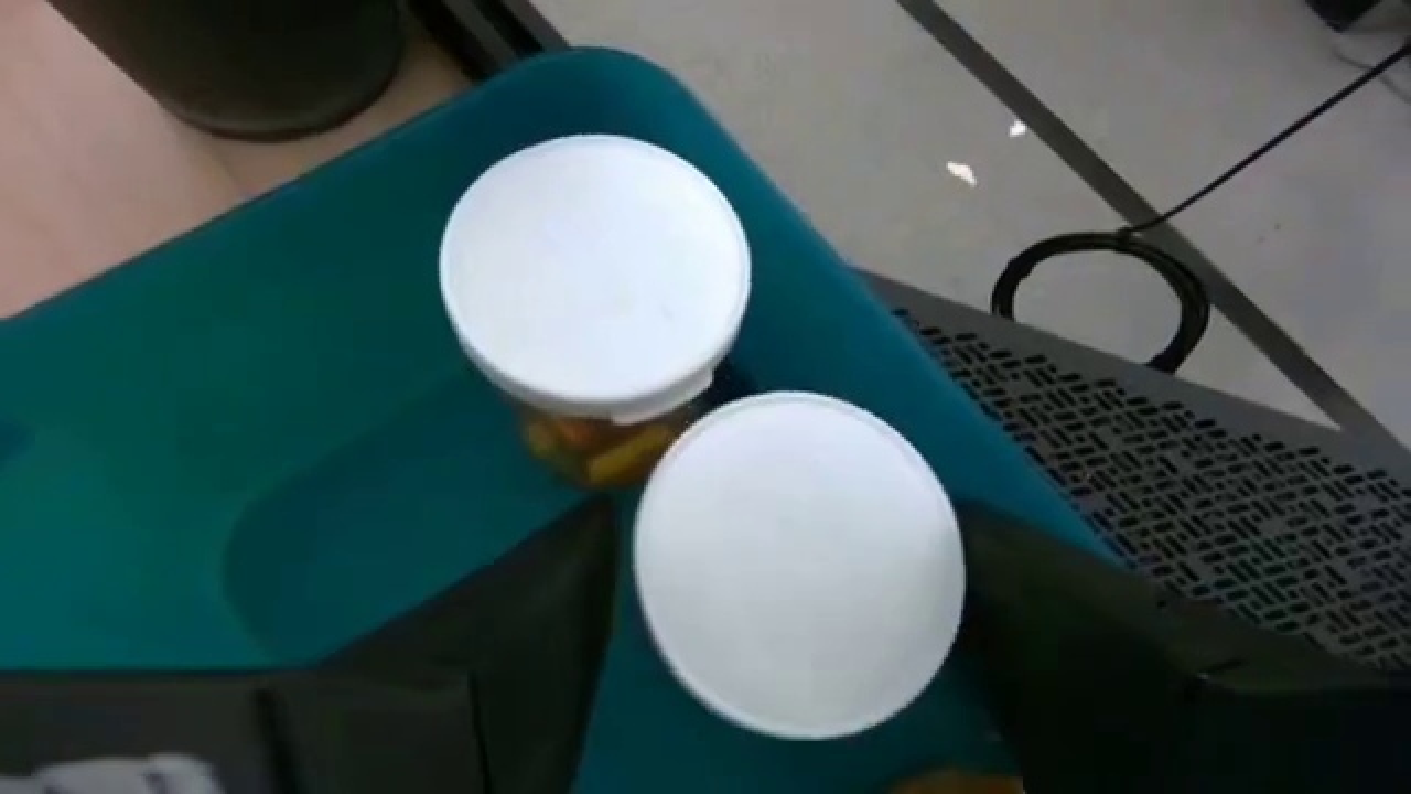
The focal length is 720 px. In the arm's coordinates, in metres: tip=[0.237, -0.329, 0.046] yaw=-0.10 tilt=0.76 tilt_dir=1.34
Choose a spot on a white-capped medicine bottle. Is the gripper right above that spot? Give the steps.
White-capped medicine bottle: at (799, 556)
Spot straight below the gripper: (778, 521)
Offset right in the image ≈ -0.002 m
Offset up in the image ≈ -0.009 m
Image right, in the arm's axes = (cos(yaw), sin(yaw)) = (cos(-0.10), sin(-0.10)) = (0.995, -0.100)
Image up, in the arm's axes = (-sin(yaw), cos(yaw)) = (0.100, 0.995)
Move = offset right · image right + offset up · image up = -0.002 · (0.995, -0.100) + (-0.009) · (0.100, 0.995) = (-0.003, -0.009) m
New position = tip + move = (0.237, -0.329) + (-0.003, -0.009) = (0.234, -0.338) m
Length of the move = √((-0.003)² + (-0.009)²) = 0.009 m
Lined up (within 0.02 m)? 0.009 < 0.02, so yes
